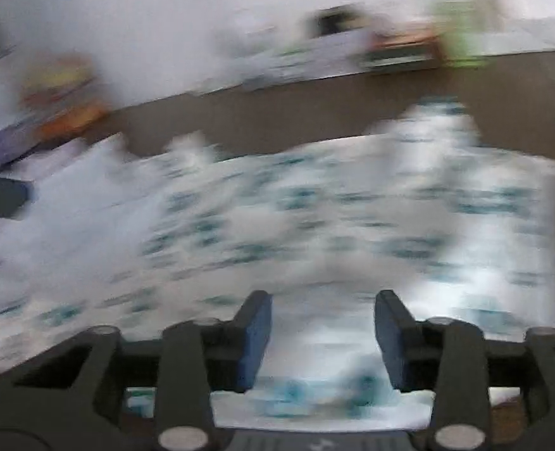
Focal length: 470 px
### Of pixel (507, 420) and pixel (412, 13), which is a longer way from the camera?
pixel (412, 13)

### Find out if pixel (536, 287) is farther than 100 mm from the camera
yep

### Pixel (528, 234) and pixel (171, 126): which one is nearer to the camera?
pixel (528, 234)

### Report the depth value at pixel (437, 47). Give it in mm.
about 544 mm

